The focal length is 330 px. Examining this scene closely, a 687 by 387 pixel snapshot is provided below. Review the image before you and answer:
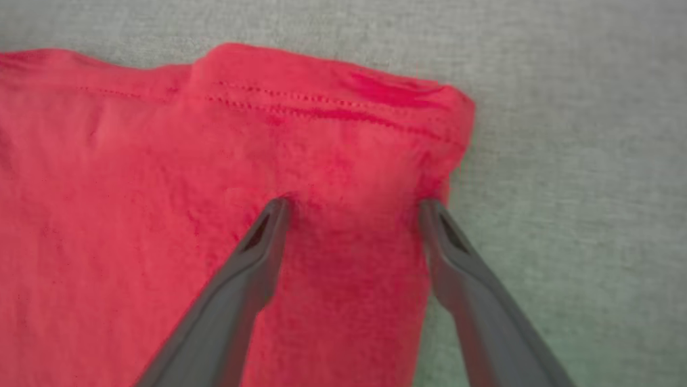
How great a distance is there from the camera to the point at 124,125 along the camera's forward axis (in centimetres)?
12.0

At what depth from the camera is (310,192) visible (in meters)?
0.110

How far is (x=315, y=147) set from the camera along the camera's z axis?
11.2 cm

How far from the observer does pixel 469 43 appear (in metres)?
0.116

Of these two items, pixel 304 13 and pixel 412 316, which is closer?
pixel 412 316

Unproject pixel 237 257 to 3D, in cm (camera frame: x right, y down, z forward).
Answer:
(-2.6, 1.6, 8.3)

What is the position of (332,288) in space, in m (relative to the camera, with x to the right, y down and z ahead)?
(-0.003, 0.030, 0.105)

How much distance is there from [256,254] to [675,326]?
4.96 inches

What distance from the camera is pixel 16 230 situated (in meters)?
0.121

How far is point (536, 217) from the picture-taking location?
103 millimetres

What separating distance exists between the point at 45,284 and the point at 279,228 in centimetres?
9.5

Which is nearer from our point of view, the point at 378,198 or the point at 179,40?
the point at 378,198

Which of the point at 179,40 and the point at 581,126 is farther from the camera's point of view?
the point at 179,40

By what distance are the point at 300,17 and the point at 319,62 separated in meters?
0.023

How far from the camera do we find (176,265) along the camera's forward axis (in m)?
0.112

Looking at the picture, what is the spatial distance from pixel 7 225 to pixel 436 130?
0.161m

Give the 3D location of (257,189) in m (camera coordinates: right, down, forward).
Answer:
(-0.029, -0.001, 0.113)

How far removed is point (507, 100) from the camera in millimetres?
111

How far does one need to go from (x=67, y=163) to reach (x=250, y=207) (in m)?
0.074

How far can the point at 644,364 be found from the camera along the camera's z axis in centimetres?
9.4

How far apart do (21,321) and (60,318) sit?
16 millimetres
